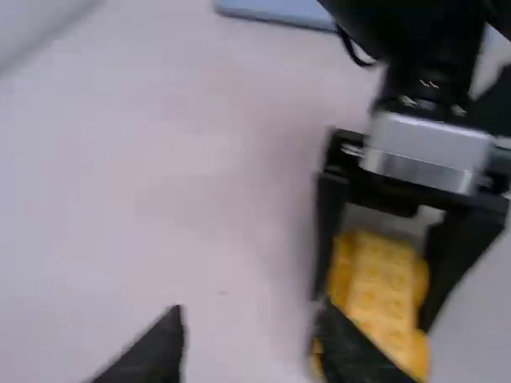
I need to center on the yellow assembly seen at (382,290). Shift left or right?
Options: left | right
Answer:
right
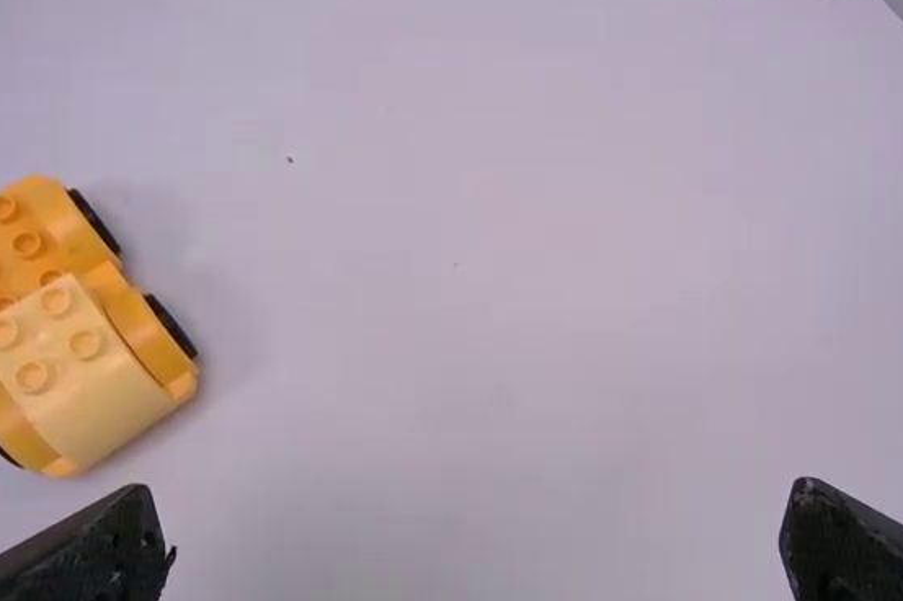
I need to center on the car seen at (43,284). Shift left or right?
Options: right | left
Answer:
left
